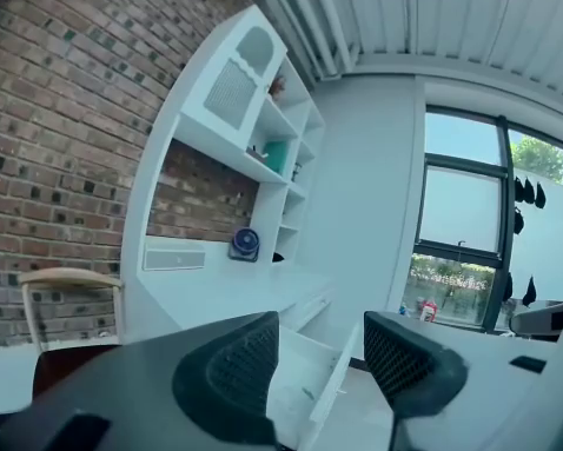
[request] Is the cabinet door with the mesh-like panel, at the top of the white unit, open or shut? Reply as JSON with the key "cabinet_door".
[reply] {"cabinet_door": "shut"}
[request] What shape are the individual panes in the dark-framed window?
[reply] Rectangular
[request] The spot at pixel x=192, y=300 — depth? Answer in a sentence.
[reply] The spot at pixel x=192, y=300 sits about 44.0cm away.
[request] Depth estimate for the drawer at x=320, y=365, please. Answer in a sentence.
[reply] I'd say 48.9cm.
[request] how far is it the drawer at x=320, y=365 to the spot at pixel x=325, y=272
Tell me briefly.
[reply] Straight line: 81.5cm.
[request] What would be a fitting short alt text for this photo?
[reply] Gripper facing a white desk and shelves
